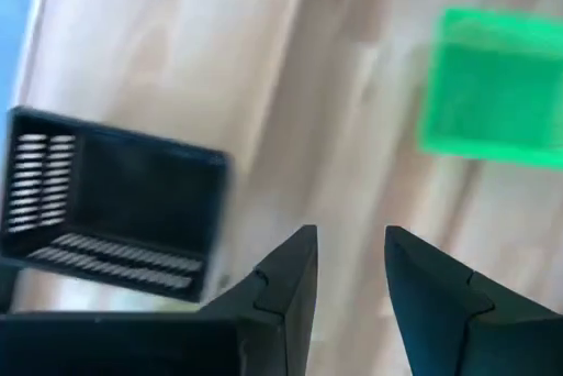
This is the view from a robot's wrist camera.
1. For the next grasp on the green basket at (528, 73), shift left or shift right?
right
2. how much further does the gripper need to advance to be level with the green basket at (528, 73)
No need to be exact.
about 10 in
